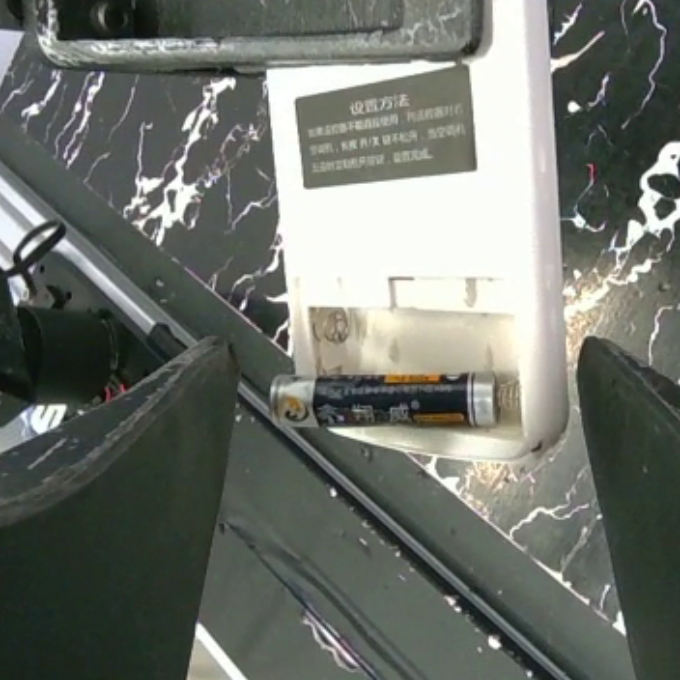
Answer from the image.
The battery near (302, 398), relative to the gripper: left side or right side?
Left!
